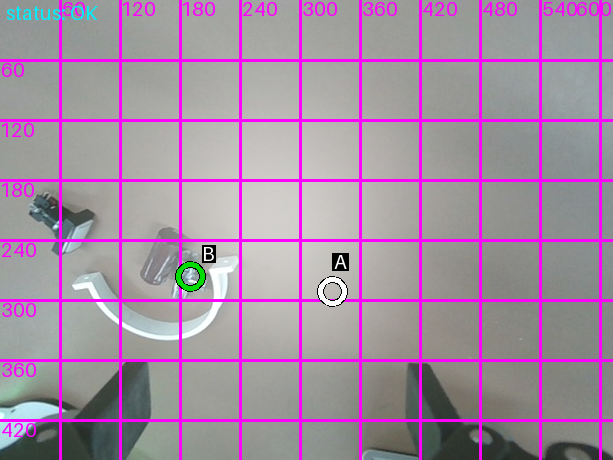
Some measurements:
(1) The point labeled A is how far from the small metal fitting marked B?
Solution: Roughly 0.156 m
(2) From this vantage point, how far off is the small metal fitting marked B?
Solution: Roughly 0.477 m
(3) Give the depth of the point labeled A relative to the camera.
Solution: Roughly 0.483 m
